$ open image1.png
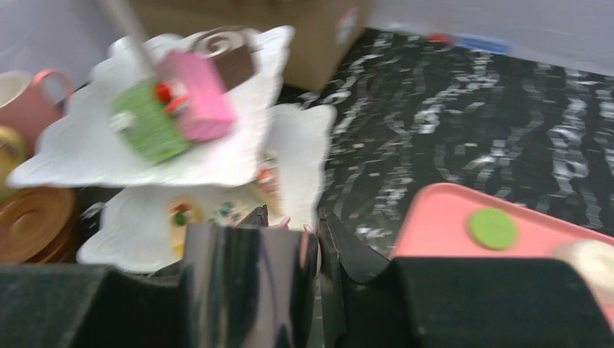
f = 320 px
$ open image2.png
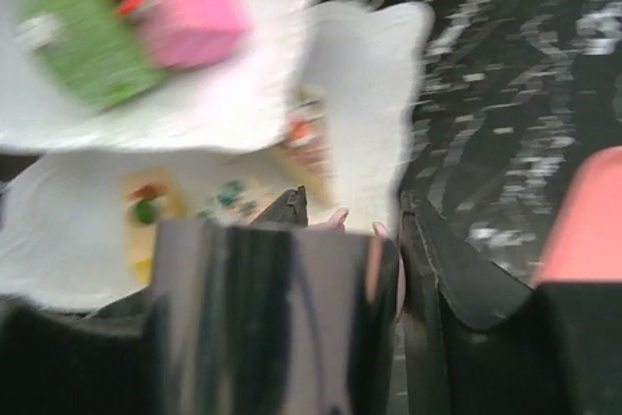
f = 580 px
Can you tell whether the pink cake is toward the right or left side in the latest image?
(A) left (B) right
A
